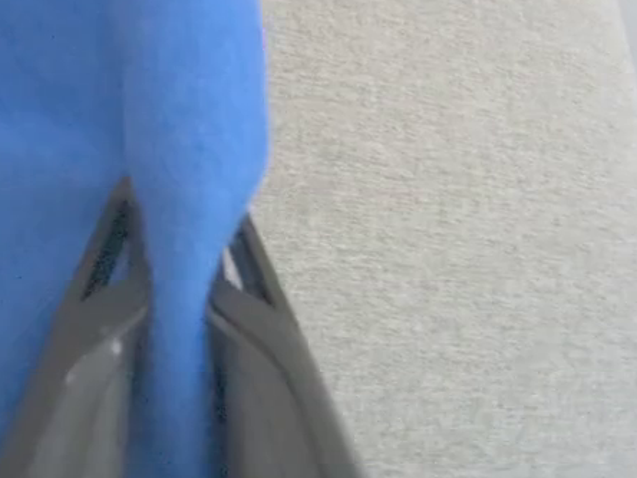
### depth from camera for the gray fabric worktop seen at column 449, row 46
Report lengths in mm.
281mm.

### Report the depth value at pixel column 603, row 375. Report lengths in mm.
284mm.

### So how far is the gray fabric worktop seen at column 449, row 46 from pixel column 299, row 213 (mm)?
100mm.

### How far does pixel column 436, row 0 sit from pixel column 604, row 277 (mm)?
120mm.

### Tell me the distance from the camera to pixel column 583, row 59. Report lengths in mm.
321mm.

### Which is farther away in this picture, pixel column 436, row 0 or pixel column 299, row 213?
Pixel column 436, row 0.

### How far into the scene is pixel column 540, row 412, counting from the camera (mm)?
265mm.

### Determine whether pixel column 604, row 277 is positioned at a distance of less than 500mm from the camera.
Yes.

